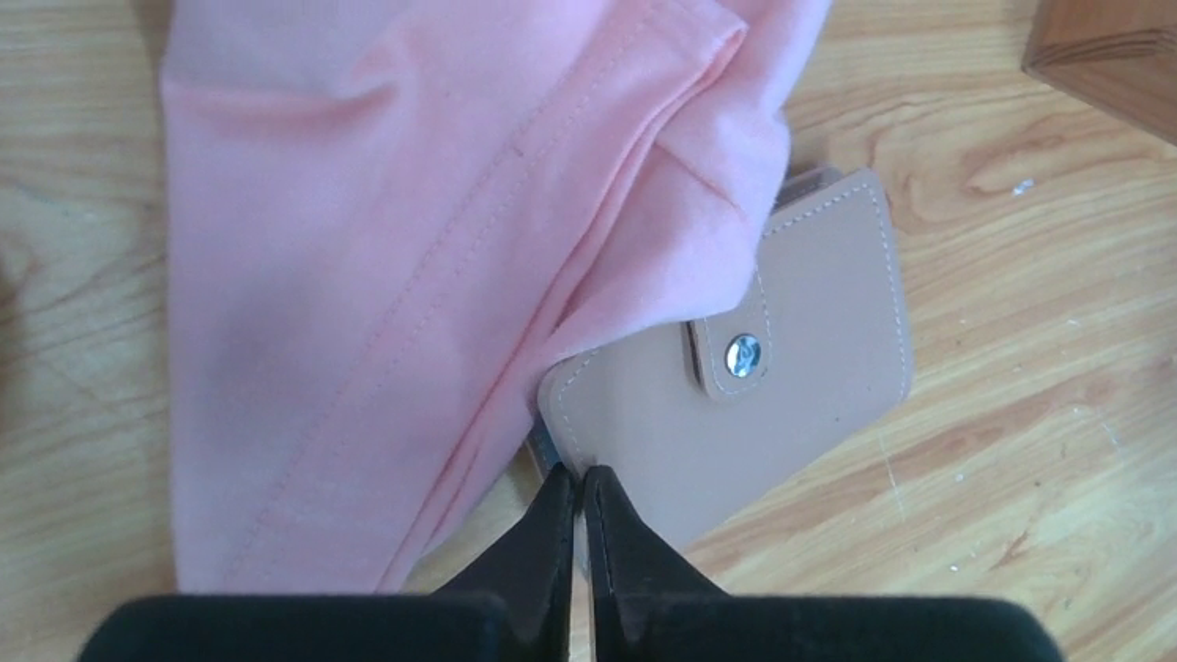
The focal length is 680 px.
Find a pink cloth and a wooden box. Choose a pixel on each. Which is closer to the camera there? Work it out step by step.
Pink cloth: at (476, 172), depth ≈ 13.5 cm
Wooden box: at (1144, 55), depth ≈ 18.0 cm
Compare the depths: 13.5 < 18.0
Answer: pink cloth
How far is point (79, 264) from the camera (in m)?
0.118
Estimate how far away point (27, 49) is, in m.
0.108
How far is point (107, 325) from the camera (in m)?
0.122
